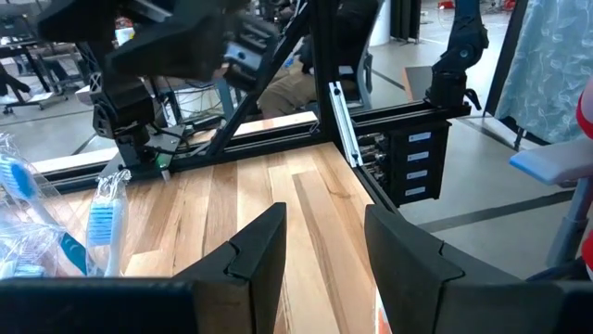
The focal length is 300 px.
- Range to the point at x=392, y=145? (in metres)
- ~0.60 metres.
- need distance the point at x=42, y=239 to the point at x=157, y=130
(in metres)
- ~0.51 metres.
- How far away does the point at x=520, y=197 sit from the point where this was shot? (in metres)
- ~1.61 metres.
- Nearer to camera: the point at x=473, y=214, or the point at x=42, y=239?
- The point at x=42, y=239.
- Looking at this photo, what's the depth of the point at x=157, y=130? (in metres)
- ~0.62 metres.
- Where along the depth axis is the point at x=512, y=258, counting from the camera? (in metres)
- ~1.26 metres.
- If I drew a straight line from the point at x=512, y=258 to the point at x=472, y=165, how long would it be? (in metres)
- ~0.82 metres.
- Find the distance between the point at x=472, y=165 and the camera. (in metres)
- ~1.94 metres.
